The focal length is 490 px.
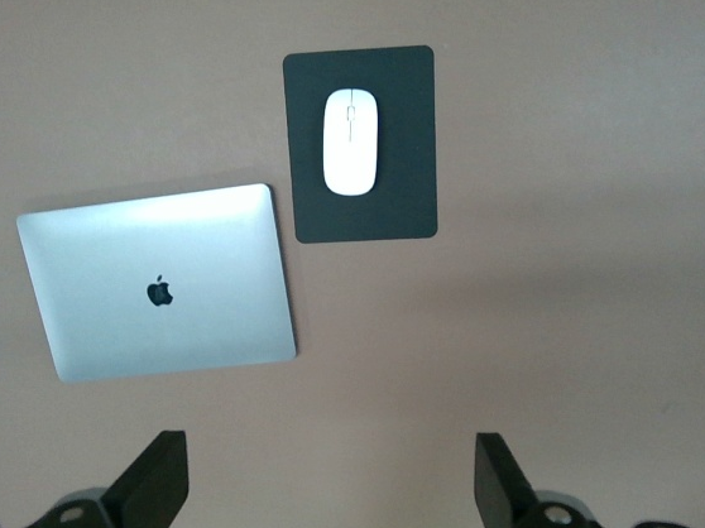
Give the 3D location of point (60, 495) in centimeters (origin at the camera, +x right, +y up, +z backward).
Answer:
(-39.1, -31.0, -65.0)

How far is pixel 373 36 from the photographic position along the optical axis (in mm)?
526

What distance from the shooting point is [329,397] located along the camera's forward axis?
0.607 metres

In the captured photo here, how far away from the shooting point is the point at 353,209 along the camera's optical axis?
22.11 inches

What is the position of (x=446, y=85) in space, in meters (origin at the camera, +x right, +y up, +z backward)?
(0.102, 0.194, -0.532)

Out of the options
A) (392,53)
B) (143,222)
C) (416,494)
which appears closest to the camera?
(392,53)

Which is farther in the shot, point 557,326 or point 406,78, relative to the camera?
point 557,326

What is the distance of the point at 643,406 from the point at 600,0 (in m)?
0.471

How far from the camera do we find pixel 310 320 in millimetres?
589

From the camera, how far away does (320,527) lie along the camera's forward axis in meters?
0.643

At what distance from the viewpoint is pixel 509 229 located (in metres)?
0.559

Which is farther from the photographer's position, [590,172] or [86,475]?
[86,475]

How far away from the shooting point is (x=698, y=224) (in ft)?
1.800

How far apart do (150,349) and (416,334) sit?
324mm

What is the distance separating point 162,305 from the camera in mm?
586

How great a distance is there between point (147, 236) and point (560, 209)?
1.560ft

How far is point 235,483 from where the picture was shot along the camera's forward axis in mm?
635

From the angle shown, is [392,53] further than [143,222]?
No

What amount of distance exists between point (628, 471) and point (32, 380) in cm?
76.7

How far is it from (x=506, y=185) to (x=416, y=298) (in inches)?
6.50

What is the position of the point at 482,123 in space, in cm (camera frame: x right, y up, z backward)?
(14.3, 15.5, -53.8)

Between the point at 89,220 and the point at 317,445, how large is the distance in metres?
0.387

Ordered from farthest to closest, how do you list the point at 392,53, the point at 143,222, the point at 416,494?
the point at 416,494, the point at 143,222, the point at 392,53
